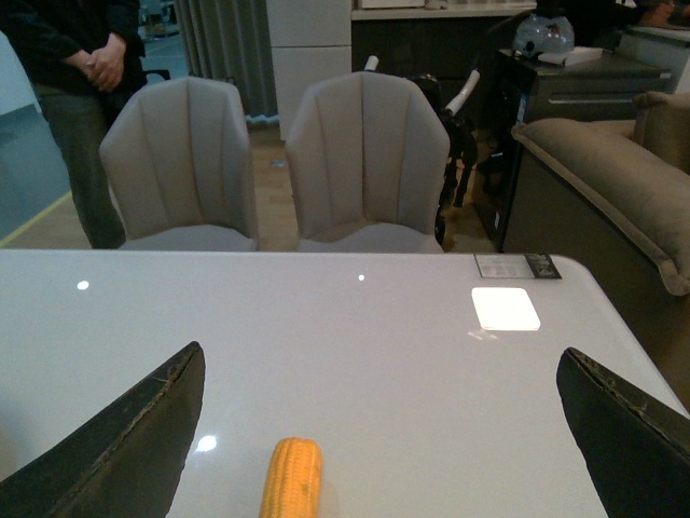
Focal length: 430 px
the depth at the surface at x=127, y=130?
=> 109.6 cm.
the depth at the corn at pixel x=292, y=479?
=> 36.2 cm.
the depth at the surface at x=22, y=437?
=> 47.8 cm.
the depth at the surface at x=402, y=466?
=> 44.2 cm.
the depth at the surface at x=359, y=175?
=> 117.8 cm.
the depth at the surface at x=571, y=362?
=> 9.5 cm.
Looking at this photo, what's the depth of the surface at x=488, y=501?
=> 41.3 cm.
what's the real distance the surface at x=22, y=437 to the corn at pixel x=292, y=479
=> 33.9 cm.
